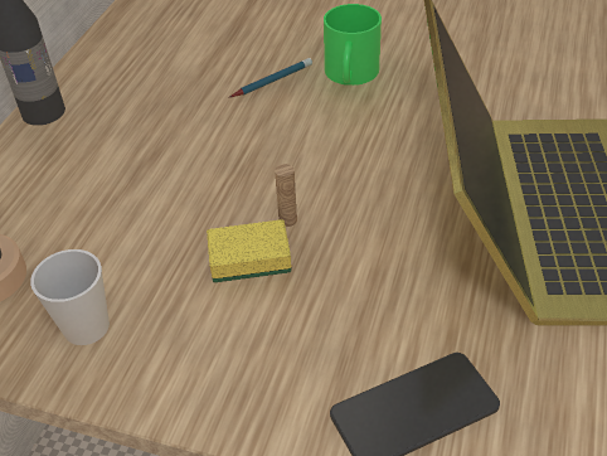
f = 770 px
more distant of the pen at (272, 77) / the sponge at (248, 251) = The pen.
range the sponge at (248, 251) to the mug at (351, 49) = 14 in.
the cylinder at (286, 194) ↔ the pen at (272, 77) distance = 12 in.
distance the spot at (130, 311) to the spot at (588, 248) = 20 in.
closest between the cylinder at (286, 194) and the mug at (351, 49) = The cylinder.
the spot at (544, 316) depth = 30 in.
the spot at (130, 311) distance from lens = 32 in.
